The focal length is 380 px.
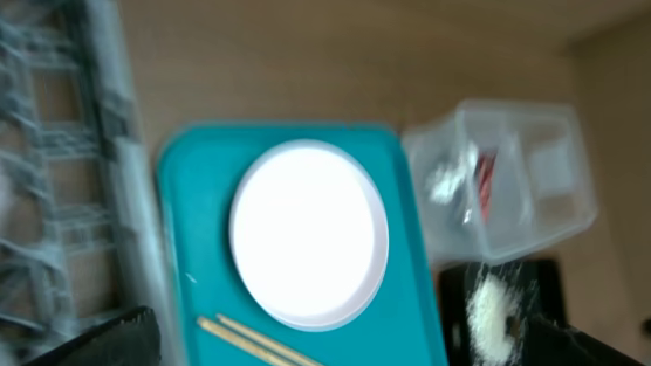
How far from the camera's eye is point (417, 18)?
592mm

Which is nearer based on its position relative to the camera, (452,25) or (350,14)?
(350,14)

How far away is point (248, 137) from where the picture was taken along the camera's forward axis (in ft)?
1.274

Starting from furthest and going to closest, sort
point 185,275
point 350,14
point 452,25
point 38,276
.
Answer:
point 452,25 → point 350,14 → point 185,275 → point 38,276

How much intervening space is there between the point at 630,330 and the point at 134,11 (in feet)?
3.742

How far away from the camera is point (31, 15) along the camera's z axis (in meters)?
0.304

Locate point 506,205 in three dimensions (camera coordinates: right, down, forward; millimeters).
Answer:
(303, 37, 622)

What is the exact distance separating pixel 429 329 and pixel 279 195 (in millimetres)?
262

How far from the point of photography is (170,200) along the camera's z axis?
0.336 meters

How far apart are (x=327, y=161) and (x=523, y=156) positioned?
0.434 meters

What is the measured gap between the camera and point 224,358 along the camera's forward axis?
0.334m

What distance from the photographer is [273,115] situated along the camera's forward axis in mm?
414

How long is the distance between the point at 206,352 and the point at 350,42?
0.397 meters

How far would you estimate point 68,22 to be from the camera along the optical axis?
316mm

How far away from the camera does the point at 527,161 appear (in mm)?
663

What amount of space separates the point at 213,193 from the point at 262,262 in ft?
0.260

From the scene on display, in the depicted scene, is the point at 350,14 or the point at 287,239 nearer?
the point at 287,239

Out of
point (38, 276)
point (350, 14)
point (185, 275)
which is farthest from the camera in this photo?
point (350, 14)

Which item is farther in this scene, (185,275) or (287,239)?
(287,239)

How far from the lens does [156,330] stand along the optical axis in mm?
95

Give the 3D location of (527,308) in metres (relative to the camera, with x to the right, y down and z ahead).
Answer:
(0.335, 0.208, 0.607)

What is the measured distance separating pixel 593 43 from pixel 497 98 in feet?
1.485

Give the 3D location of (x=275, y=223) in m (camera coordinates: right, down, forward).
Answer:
(-0.049, 0.041, 0.380)
